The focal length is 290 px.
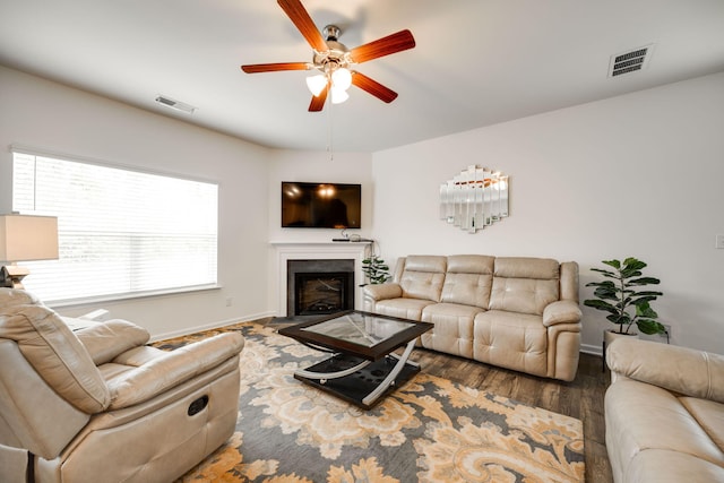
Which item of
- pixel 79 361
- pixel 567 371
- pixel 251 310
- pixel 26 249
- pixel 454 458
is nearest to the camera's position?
pixel 79 361

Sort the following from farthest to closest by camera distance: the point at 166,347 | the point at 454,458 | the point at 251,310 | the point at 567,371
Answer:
the point at 251,310 > the point at 166,347 > the point at 567,371 > the point at 454,458

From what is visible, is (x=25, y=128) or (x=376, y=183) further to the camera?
(x=376, y=183)

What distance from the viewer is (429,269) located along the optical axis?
3811mm

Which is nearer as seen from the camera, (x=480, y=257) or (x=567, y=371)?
(x=567, y=371)

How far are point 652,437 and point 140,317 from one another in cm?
415

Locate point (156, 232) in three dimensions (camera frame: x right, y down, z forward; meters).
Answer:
(-2.43, -0.11, 3.49)

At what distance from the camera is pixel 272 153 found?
4.65m

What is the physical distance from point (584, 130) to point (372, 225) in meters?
2.98

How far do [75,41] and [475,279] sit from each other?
414cm

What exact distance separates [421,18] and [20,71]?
3.46 meters

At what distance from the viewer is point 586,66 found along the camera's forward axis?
2.49 meters

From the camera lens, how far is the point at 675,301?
9.09ft

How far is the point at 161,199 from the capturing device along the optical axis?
352 cm

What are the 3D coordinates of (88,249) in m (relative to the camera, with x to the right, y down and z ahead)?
(-2.76, 0.08, 2.97)

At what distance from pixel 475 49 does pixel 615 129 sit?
1938 mm

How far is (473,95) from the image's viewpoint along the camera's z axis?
3.00m

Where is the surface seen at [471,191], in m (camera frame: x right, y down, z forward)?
(1.46, -0.66, 3.93)

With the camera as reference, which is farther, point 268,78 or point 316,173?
point 316,173

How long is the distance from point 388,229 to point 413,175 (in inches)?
35.9

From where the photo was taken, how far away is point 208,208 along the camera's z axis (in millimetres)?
3953

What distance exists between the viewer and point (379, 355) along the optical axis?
1.86 meters

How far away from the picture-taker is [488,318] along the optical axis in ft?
9.06
